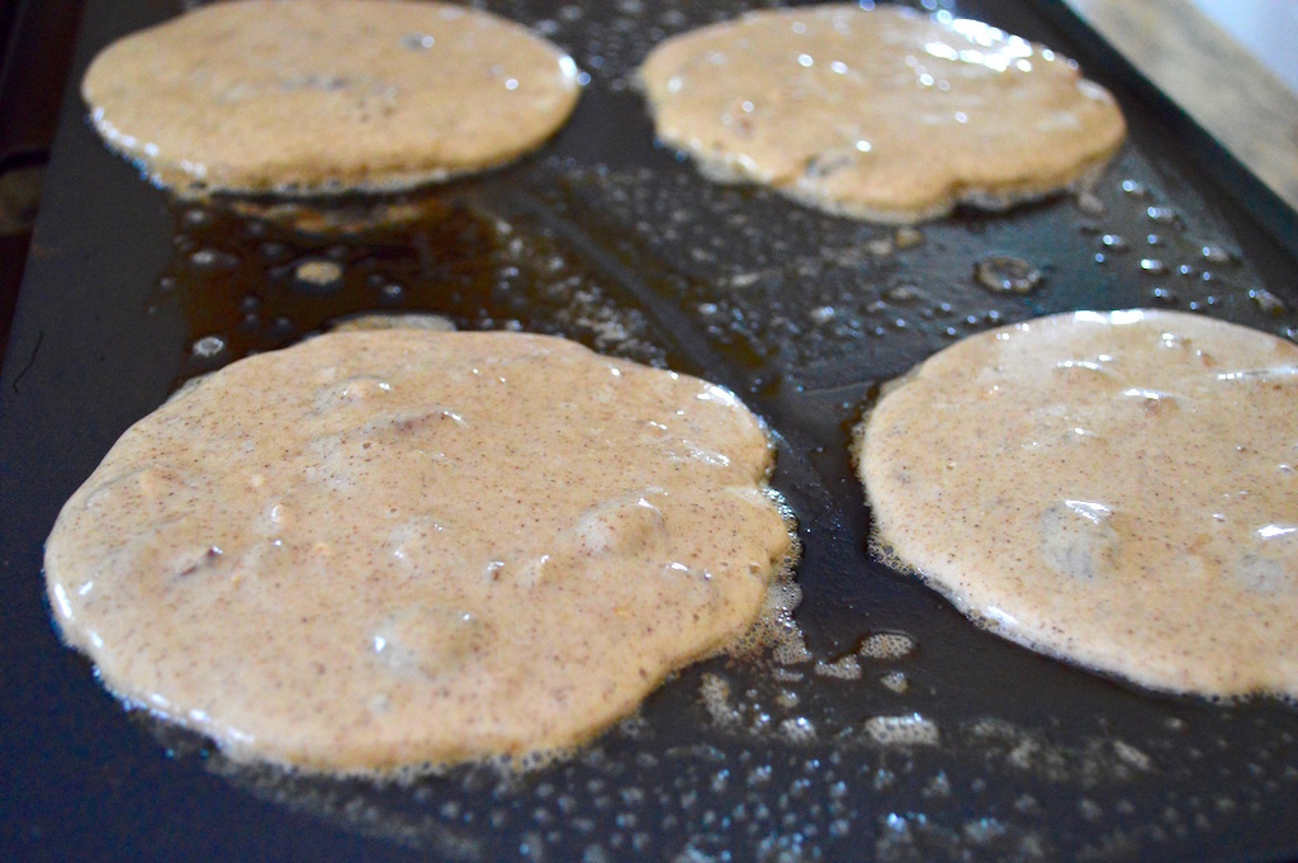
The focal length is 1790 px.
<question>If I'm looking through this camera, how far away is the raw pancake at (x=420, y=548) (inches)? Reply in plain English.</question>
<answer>The distance from the camera to the raw pancake at (x=420, y=548) is 11.0 inches.</answer>
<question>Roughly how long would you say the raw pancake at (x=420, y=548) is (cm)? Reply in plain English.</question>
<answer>The actual length of the raw pancake at (x=420, y=548) is close to 11.5 centimeters.</answer>
